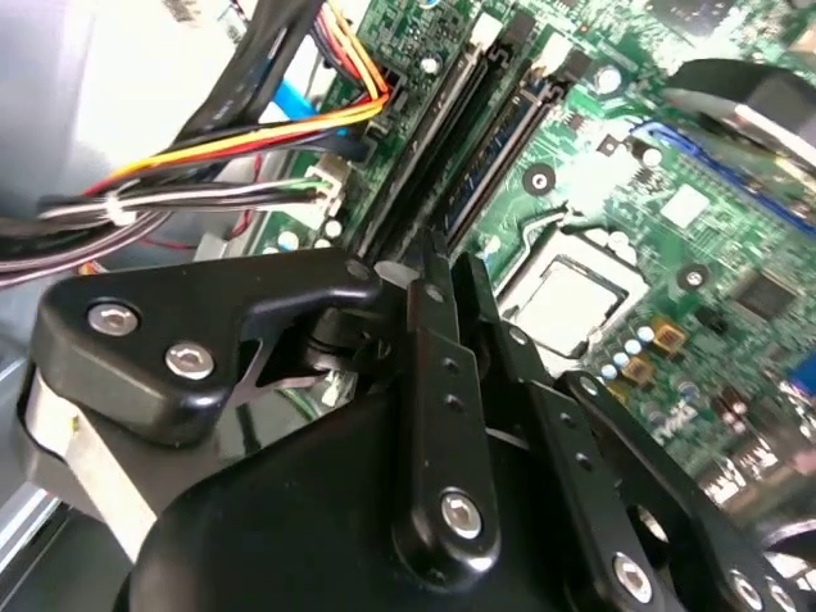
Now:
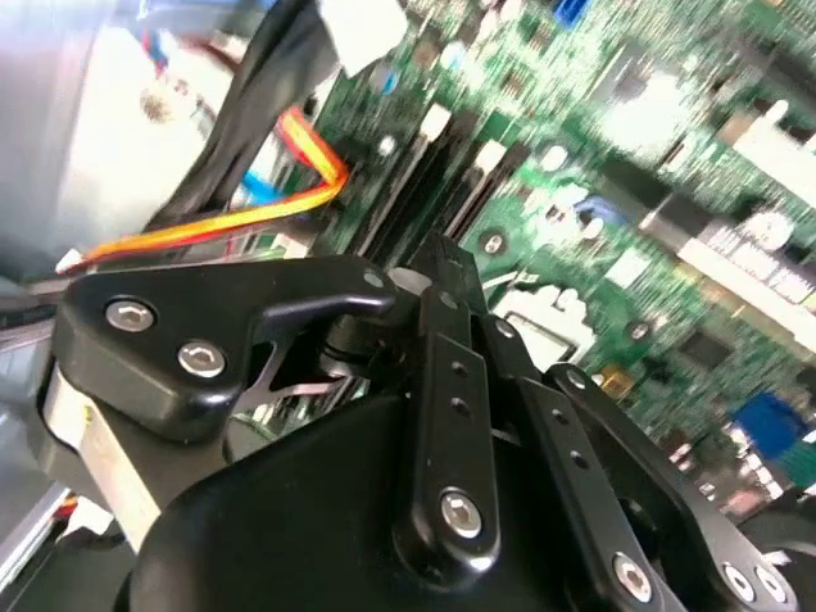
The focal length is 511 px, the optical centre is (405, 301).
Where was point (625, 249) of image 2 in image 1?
[683, 184]
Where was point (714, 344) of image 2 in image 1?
[776, 289]
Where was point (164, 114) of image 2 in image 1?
[194, 13]
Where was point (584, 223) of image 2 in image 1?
[639, 156]
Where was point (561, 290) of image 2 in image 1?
[609, 233]
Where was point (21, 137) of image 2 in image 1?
[30, 73]
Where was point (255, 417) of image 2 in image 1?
hidden
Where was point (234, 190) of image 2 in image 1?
[268, 100]
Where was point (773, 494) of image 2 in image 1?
out of view
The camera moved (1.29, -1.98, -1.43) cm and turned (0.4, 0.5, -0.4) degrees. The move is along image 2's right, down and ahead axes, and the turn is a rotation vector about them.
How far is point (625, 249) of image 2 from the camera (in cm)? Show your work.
In image 1: (683, 184)
Lens distortion: small
Without the rotation = (683, 184) rotated by (-0.4, -0.5, 0.4) degrees = (678, 190)
Shift in y = 190 - 249 = -59 px
Pixels from centre = 190 - 301 = -111 px
Depth = (focal length · move down - pixels from centre · move ahead) / shift = (511 · (-1.98) - (-111) · (-1.43)) / (-59) = (-1011.78 - 158.73) / (-59) = -1170.51 / (-59) = 19.8 cm
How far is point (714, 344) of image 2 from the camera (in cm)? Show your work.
In image 1: (776, 289)
Lens distortion: small
Without the rotation = (776, 289) rotated by (-0.4, -0.5, 0.4) degrees = (769, 295)
Shift in x = 769 - 714 = 55 px
Pixels from centre = 769 - 405 = 364 px
Depth = (focal length · move right - pixels from centre · move ahead) / shift = (511 · 1.29 - 364 · (-1.43)) / 55 = (659.19 - (-520.52)) / 55 = 1179.71 / 55 = 21.4 cm
